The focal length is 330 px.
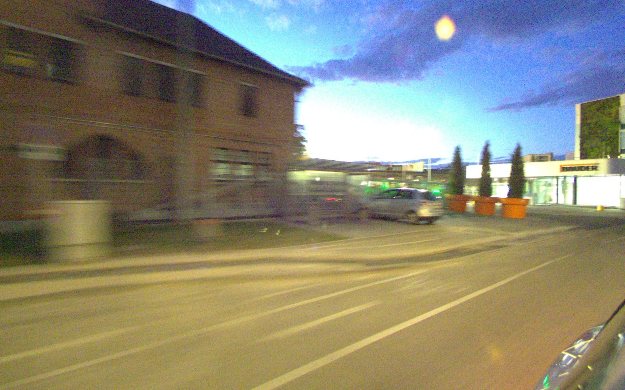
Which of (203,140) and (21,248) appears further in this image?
(203,140)

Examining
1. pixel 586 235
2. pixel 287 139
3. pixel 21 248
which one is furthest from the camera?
pixel 287 139

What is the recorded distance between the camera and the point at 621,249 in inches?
363

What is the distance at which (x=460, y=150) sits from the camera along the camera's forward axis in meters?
23.8

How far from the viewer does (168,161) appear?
1281 centimetres

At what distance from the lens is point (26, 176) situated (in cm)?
997

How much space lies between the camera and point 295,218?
13.4 meters

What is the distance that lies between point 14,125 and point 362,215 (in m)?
12.8

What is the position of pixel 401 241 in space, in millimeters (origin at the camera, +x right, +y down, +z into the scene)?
(2716, 1376, 10002)

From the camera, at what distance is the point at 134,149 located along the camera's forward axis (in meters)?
12.2

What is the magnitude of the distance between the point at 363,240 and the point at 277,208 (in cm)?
613

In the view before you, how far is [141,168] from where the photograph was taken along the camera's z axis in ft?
41.0

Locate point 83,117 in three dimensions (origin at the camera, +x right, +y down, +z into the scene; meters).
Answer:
(-7.80, -2.56, 11.06)

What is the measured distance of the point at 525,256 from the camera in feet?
26.9

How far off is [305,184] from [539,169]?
34.5 metres

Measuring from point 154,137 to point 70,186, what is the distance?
321 cm

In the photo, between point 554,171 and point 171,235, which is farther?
point 554,171

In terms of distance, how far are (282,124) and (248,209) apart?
4.90m

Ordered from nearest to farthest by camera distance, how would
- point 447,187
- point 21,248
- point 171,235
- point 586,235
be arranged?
1. point 21,248
2. point 171,235
3. point 586,235
4. point 447,187

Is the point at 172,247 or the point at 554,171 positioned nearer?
the point at 172,247

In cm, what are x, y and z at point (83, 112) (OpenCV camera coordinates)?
(-778, -271, 1103)

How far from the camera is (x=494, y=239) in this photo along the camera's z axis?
11032 mm

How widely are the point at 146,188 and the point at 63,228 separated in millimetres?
6399
